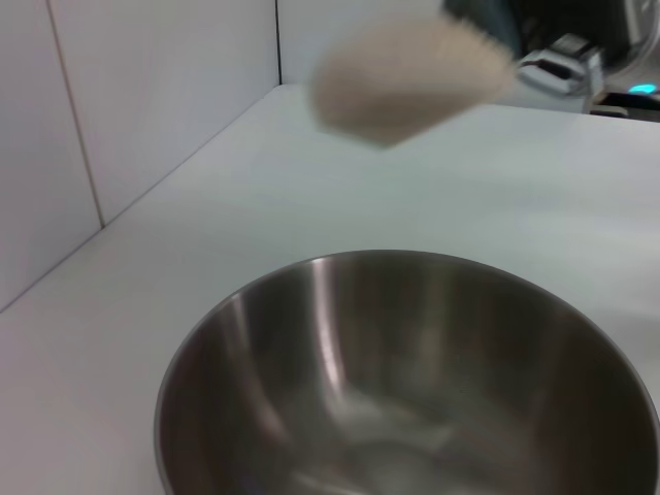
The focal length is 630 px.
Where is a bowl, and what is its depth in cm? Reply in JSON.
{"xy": [365, 371], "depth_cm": 39.2}
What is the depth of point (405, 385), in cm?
39.2
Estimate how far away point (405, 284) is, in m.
0.38
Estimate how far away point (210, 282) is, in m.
0.50
